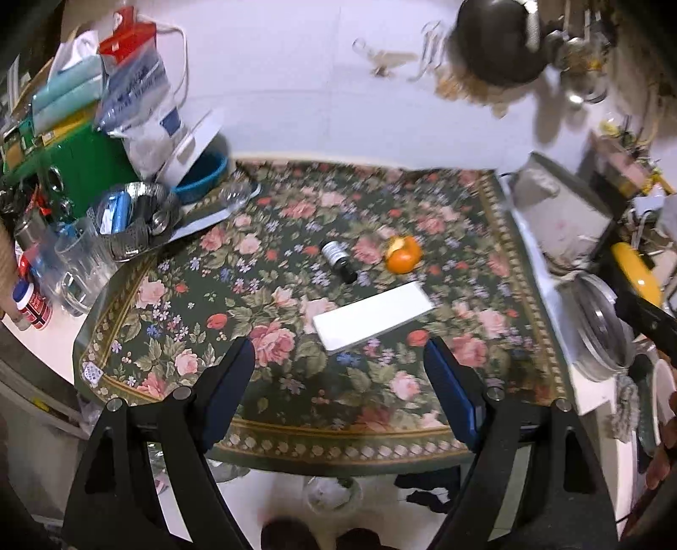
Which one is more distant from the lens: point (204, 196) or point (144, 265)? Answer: Point (204, 196)
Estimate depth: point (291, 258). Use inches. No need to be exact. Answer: ~15 inches
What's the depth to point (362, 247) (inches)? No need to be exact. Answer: ~17 inches
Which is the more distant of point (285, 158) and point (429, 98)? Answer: Point (285, 158)
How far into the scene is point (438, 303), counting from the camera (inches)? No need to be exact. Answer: ~14 inches
